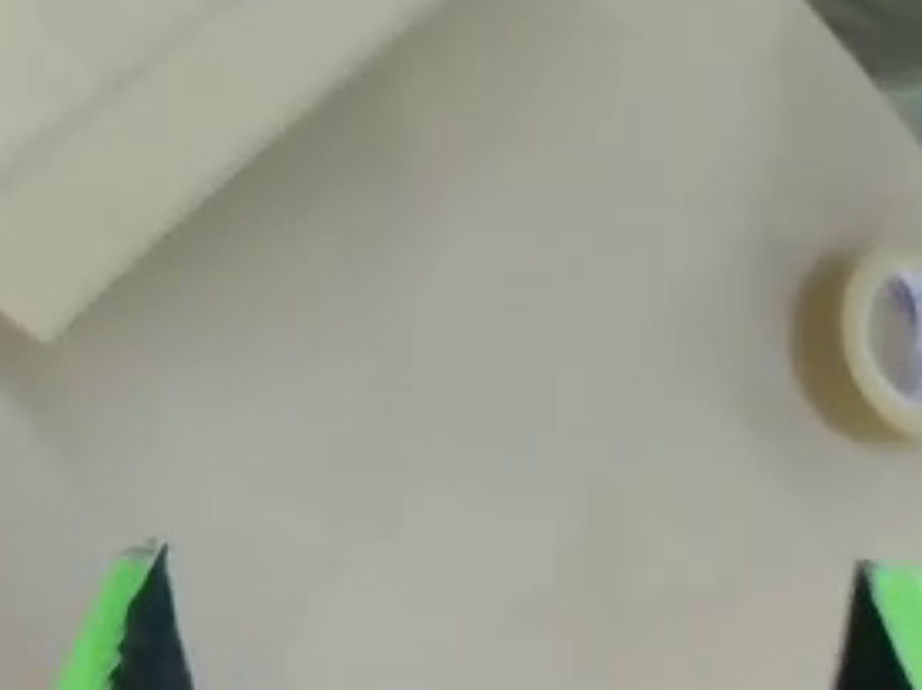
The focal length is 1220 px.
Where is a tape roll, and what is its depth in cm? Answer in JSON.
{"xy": [886, 336], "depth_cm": 66.0}
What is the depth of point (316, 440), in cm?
56.8
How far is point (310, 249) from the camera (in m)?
0.585
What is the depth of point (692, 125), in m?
0.673
